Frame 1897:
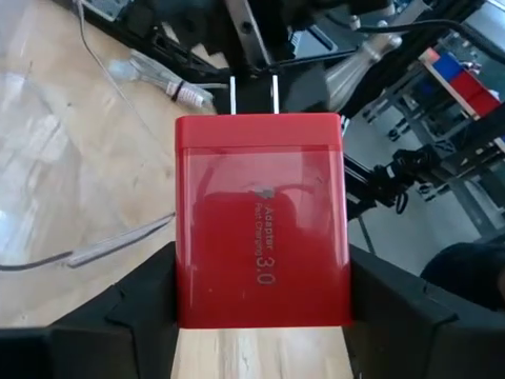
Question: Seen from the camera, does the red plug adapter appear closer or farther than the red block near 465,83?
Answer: closer

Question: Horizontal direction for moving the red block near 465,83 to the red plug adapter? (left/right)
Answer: left

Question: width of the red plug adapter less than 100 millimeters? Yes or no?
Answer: yes

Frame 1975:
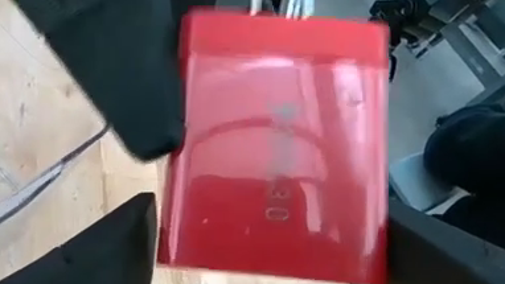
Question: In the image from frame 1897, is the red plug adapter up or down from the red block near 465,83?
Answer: down

